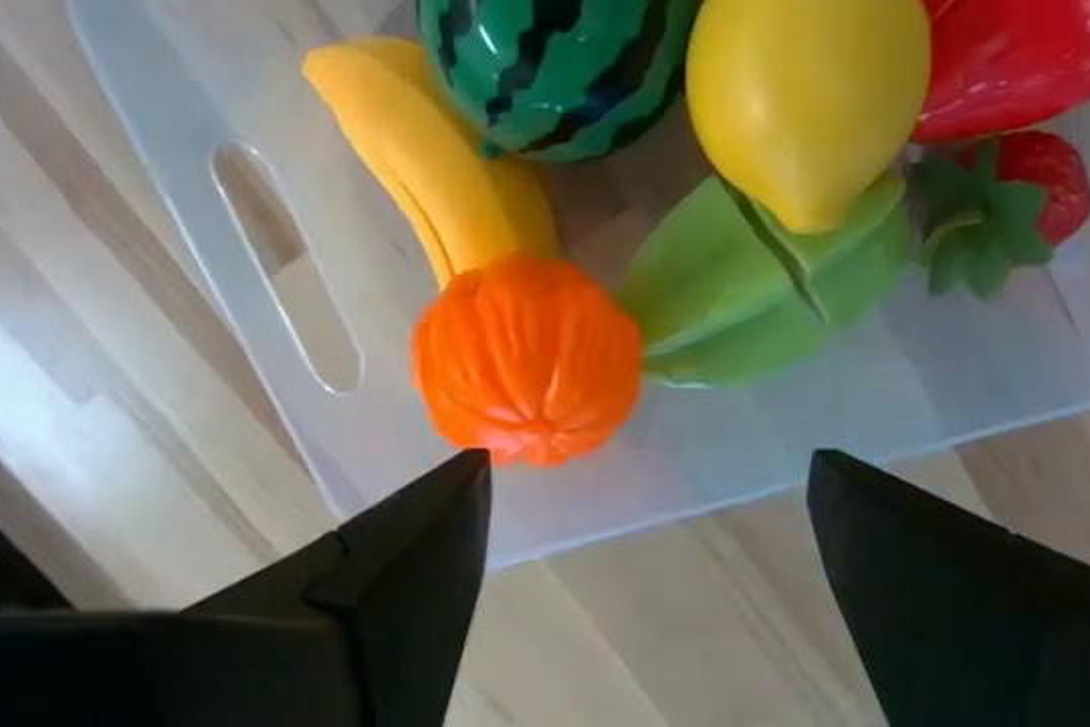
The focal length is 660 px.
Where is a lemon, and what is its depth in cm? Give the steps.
Position in the image: (806, 91)
Endpoints: (691, 117), (917, 117)
Apparent size = 917 - 691 = 226 px
True size ≈ 4.0 cm
Distance from the camera = focal length * true size / apparent size = 660 * 4.0 / 226 = 11.7 cm
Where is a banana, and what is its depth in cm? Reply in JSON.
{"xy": [418, 142], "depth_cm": 15.3}
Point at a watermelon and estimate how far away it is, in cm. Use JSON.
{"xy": [550, 71], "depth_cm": 12.4}
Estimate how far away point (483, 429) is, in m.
0.137
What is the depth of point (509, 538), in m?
0.226
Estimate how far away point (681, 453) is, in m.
0.209
